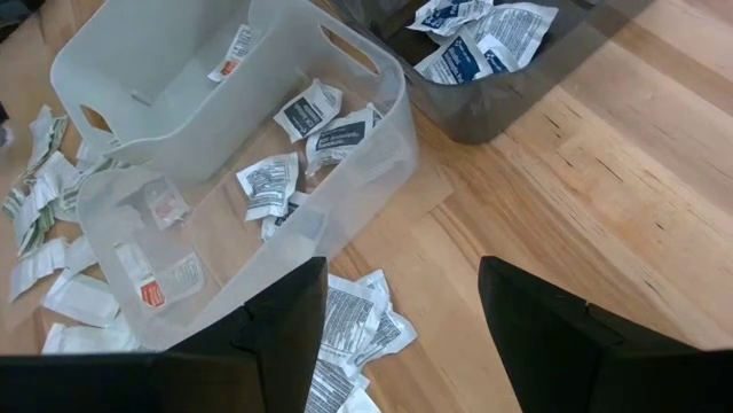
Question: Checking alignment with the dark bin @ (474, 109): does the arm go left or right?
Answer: Right

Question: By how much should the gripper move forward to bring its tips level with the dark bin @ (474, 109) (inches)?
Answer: Approx. 4.4 in

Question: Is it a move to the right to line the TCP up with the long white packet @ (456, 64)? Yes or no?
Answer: Yes

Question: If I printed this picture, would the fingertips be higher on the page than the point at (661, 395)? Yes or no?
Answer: Yes

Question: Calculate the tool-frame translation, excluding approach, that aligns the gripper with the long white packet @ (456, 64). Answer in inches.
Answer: Right: 1.8 in; up: 2.3 in

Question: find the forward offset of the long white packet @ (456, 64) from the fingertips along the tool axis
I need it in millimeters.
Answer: Approx. 175 mm

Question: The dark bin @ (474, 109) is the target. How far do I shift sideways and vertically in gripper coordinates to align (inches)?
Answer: Right: 1.7 in; up: 1.4 in

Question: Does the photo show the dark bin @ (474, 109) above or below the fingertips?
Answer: Above

